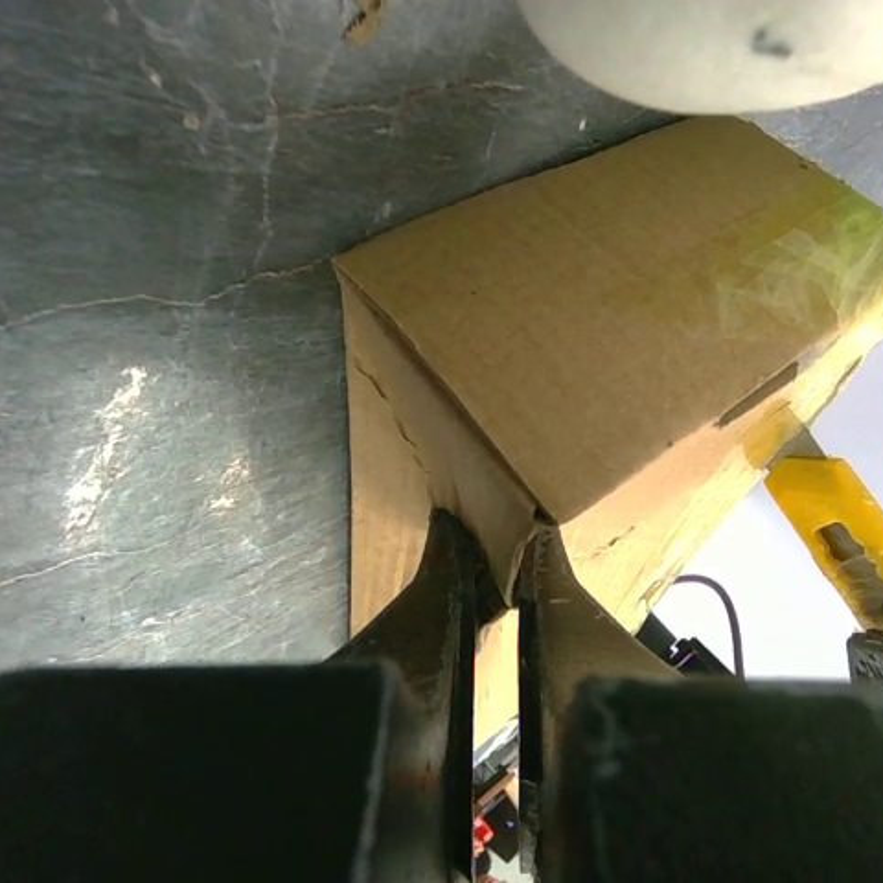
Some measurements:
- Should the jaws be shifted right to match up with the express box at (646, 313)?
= yep
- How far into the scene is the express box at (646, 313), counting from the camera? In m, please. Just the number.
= 0.107
